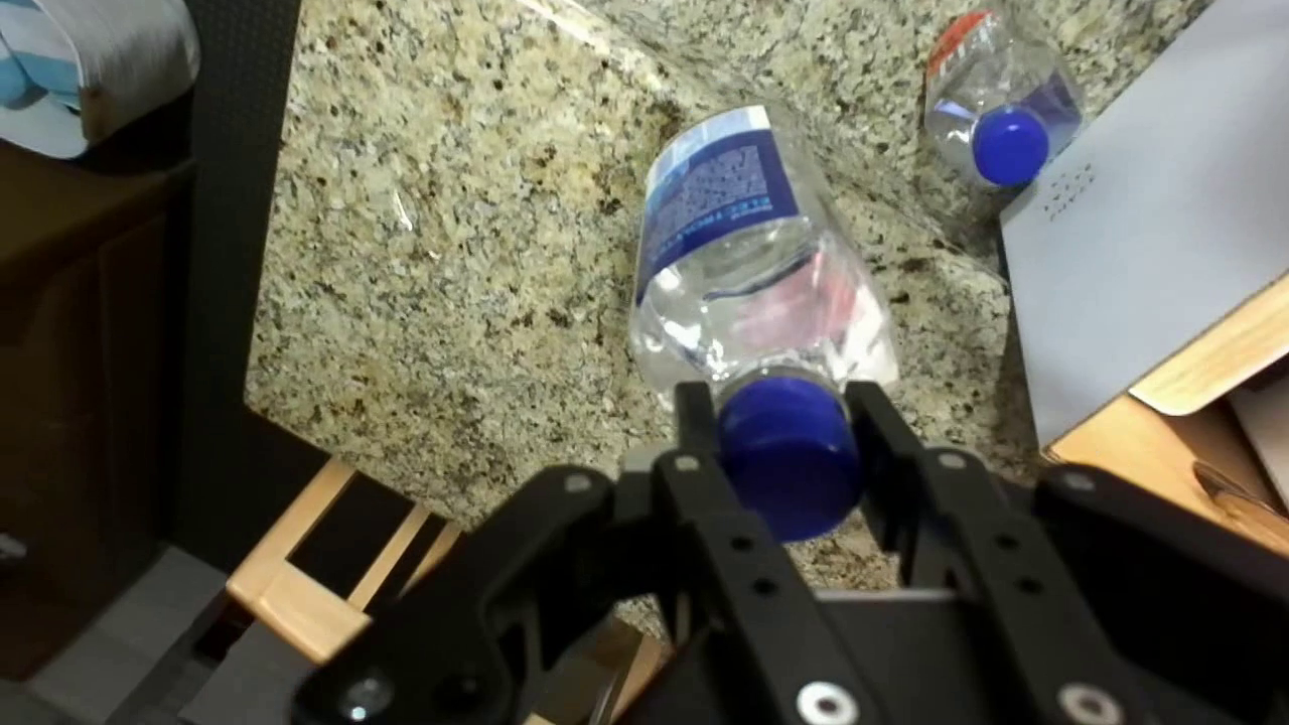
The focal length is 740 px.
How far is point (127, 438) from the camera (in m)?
2.241
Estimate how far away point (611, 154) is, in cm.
45.0
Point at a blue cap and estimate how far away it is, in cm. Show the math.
Pixel: (790, 454)
Endpoints: (763, 379), (815, 535)
Apparent span = √((815 - 763)² + (535 - 379)²) = 164 px
Actual span ≈ 3.5 cm
Depth = focal length · actual span / apparent span = 740 · 3.5 / 164 = 15.8 cm
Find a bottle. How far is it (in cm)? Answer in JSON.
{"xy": [1004, 99], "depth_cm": 35.0}
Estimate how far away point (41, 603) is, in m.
2.387
